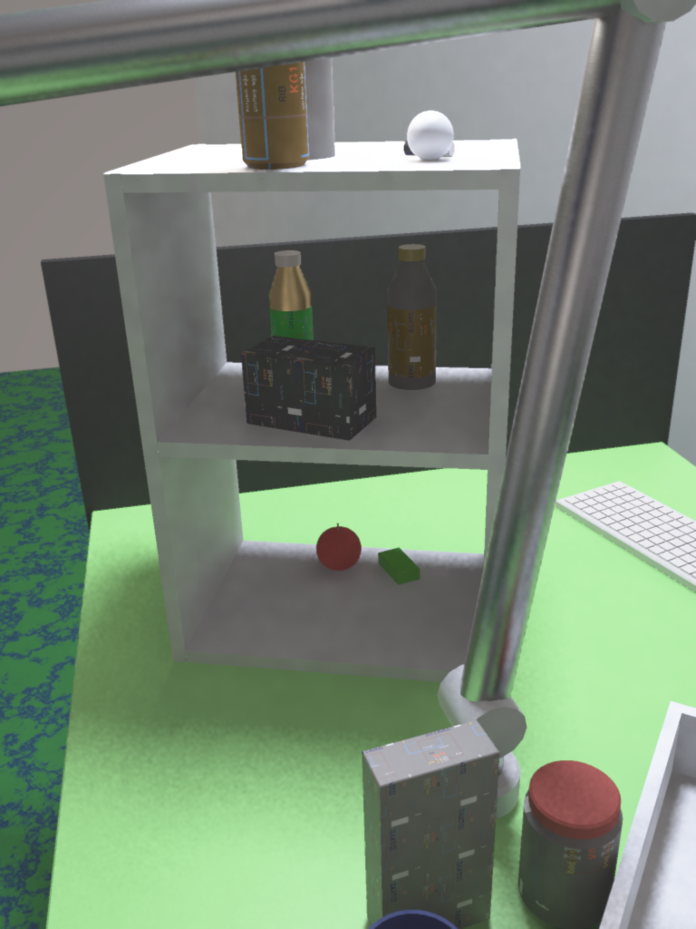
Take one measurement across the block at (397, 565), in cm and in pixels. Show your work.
Physical size: about 3.6 cm
Edge pixels: (388, 574), (408, 557)
Size in the image = sqrt((408 - 388)^2 + (574 - 557)^2) = 26 px
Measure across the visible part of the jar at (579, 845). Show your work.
Physical size: about 7.5 cm
Edge pixels: (521, 840), (618, 849)
Size in the image = sqrt((618 - 521)^2 + (849 - 840)^2) = 97 px
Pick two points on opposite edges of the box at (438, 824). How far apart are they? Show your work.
Physical size: about 10.0 cm
Edge pixels: (365, 827), (495, 823)
Size in the image = sqrt((495 - 365)^2 + (827 - 823)^2) = 130 px
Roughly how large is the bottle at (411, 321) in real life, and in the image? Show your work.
Physical size: about 16.5 cm
Edge pixels: (411, 244), (411, 389)
Size in the image = 389 - 244 = 145 px
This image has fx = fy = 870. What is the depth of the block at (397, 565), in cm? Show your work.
Distance = focal length * physical size / size in the image = 870 * 3.6 / 26 = 120.5 cm
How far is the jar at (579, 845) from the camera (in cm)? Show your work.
Distance = focal length * physical size / size in the image = 870 * 7.5 / 97 = 67.3 cm
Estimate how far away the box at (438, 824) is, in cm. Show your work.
Distance = focal length * physical size / size in the image = 870 * 10.0 / 130 = 66.9 cm
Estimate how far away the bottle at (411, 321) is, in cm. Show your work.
Distance = focal length * physical size / size in the image = 870 * 16.5 / 145 = 99.0 cm
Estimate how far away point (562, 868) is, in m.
0.675
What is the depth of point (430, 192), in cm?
379.6
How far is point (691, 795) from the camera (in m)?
0.825
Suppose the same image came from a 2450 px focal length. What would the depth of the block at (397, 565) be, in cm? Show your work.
Distance = focal length * physical size / size in the image = 2450 * 3.6 / 26 = 339.2 cm
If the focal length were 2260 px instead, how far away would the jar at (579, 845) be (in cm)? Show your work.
Distance = focal length * physical size / size in the image = 2260 * 7.5 / 97 = 174.7 cm
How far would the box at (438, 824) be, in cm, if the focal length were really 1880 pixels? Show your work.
Distance = focal length * physical size / size in the image = 1880 * 10.0 / 130 = 144.6 cm
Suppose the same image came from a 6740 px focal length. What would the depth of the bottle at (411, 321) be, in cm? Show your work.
Distance = focal length * physical size / size in the image = 6740 * 16.5 / 145 = 767.0 cm
